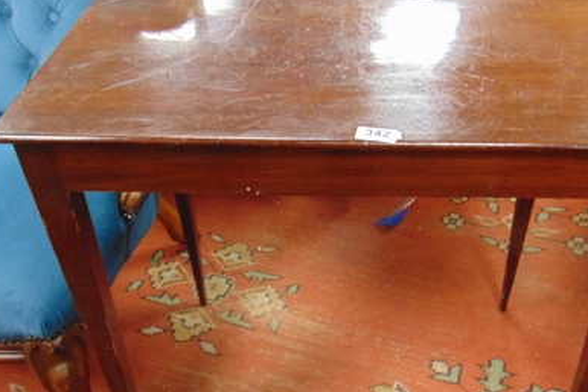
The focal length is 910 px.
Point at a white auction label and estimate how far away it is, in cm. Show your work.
Pixel: (378, 134)
Edges: (357, 133), (402, 136)
Size in pixels = √((402 - 357)² + (136 - 133)²) = 45 px
True size ≈ 4.8 cm
Distance = focal length × true size / size in pixels = 910 × 4.8 / 45 = 97.1 cm
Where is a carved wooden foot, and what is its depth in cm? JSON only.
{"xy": [70, 389], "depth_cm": 128.1}
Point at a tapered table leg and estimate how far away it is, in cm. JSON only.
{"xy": [87, 289], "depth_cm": 109.0}
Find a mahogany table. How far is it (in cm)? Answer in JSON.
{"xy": [357, 113], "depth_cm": 98.6}
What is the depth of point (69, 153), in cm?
97.3
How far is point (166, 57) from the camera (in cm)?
107.6
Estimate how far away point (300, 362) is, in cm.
155.8
